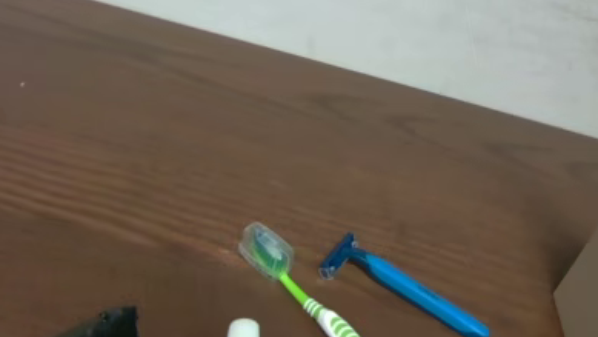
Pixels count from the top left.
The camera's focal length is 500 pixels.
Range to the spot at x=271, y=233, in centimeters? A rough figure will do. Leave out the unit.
33

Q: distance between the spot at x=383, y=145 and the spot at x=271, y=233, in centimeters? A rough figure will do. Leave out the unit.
19

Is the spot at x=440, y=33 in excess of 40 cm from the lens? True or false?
True

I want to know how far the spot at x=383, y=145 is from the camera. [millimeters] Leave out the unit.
484

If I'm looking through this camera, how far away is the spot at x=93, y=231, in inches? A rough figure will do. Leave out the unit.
13

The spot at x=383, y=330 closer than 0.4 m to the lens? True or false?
True

